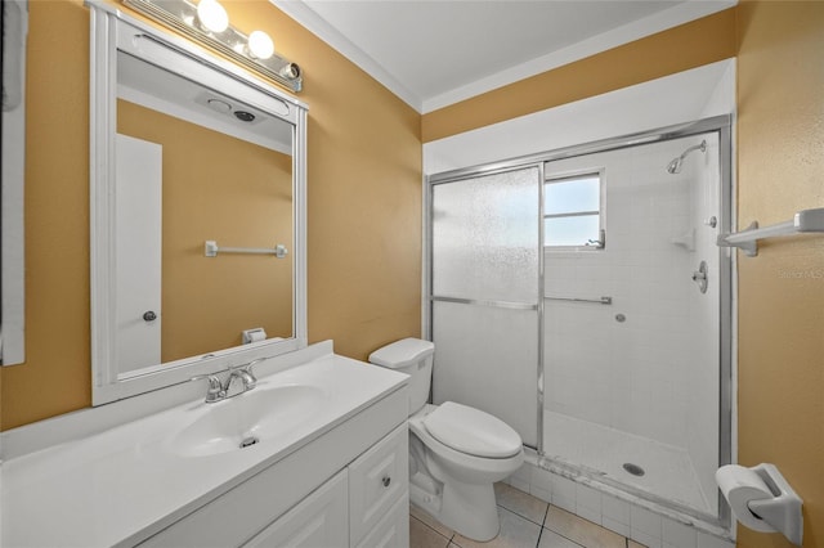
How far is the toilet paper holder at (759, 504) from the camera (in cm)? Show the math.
Edge pixels: (734, 464), (799, 546)
Real span ≈ 24.8 cm
Apparent span = sqrt((799 - 734)^2 + (546 - 464)^2) = 105 px
Focal length ≈ 300 px
Distance = focal length * real span / apparent span = 300 * 24.8 / 105 = 70.9 cm
